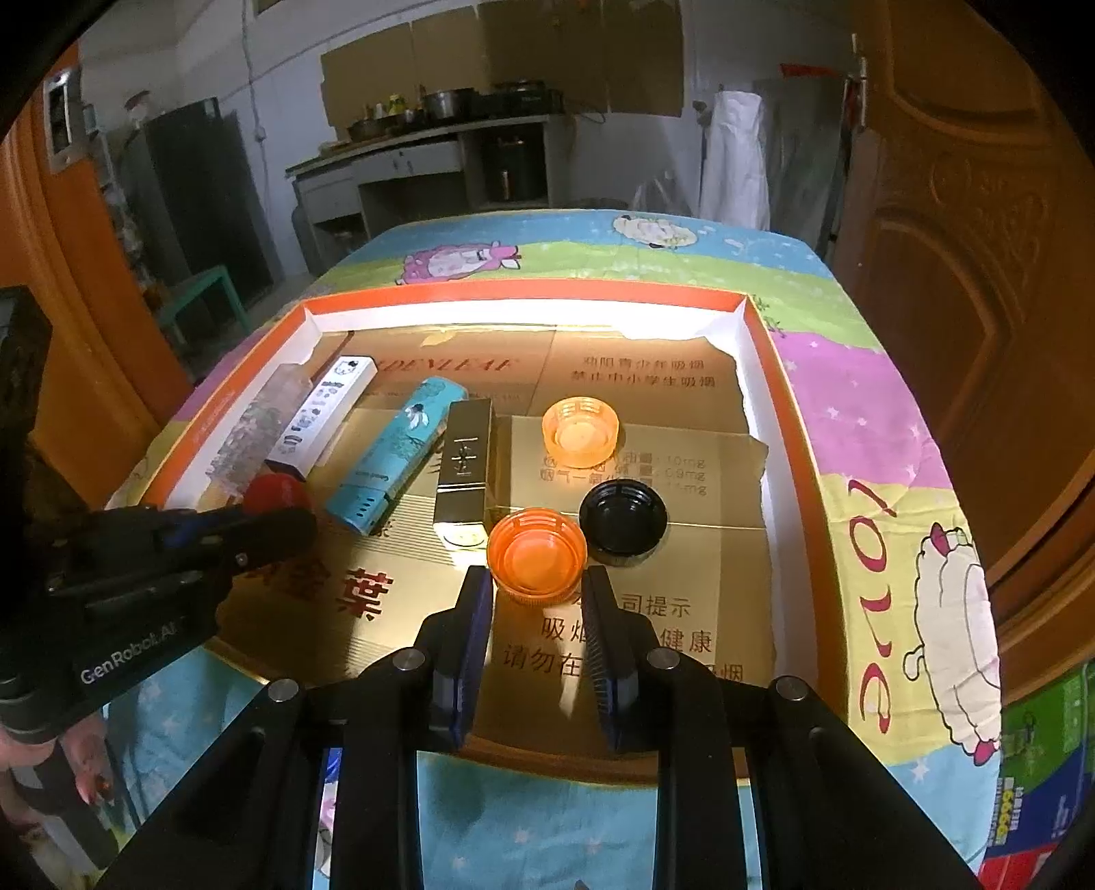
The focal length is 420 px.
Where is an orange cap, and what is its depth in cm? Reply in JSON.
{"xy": [538, 548], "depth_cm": 13.0}
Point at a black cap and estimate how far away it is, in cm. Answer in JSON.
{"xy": [621, 514], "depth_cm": 14.2}
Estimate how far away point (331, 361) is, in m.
0.25
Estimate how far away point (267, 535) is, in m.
0.13
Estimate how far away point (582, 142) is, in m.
1.49
